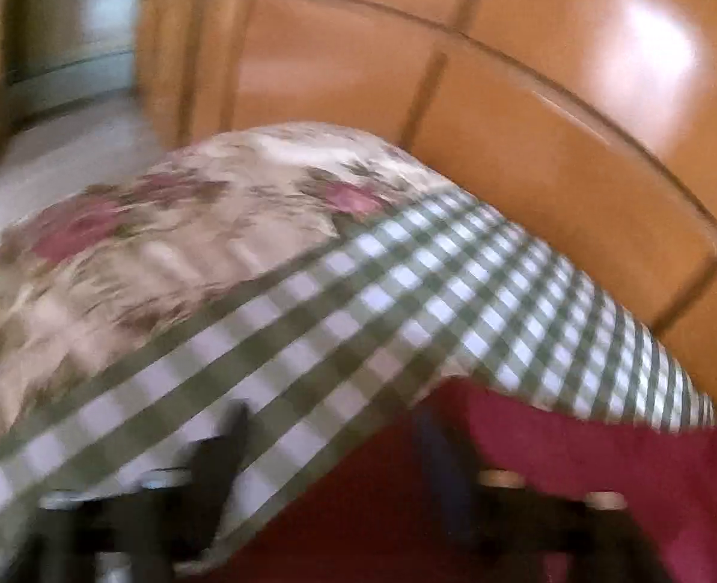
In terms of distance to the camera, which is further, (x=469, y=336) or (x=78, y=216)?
(x=469, y=336)

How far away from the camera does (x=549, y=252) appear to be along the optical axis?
331 mm

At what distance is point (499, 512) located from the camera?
0.066 metres

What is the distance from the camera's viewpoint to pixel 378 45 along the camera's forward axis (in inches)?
14.40

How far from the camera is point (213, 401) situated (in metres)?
0.131

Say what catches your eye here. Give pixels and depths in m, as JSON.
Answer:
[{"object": "floral quilt", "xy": [125, 252], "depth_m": 0.154}]

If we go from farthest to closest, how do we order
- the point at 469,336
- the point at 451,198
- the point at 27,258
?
the point at 451,198 > the point at 469,336 > the point at 27,258

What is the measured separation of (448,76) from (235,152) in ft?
0.823

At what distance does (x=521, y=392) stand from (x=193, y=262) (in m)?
0.204

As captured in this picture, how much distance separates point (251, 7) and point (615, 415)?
2.137 ft

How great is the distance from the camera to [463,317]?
226mm

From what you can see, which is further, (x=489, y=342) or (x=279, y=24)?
(x=279, y=24)

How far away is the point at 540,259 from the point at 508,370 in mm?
140

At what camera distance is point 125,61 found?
5.249ft

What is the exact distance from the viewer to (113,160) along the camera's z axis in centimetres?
116.4

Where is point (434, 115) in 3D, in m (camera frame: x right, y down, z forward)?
(0.087, -0.199, 0.382)

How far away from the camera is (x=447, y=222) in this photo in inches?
10.97

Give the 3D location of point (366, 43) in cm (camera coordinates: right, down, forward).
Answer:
(1.3, -29.5, 37.1)
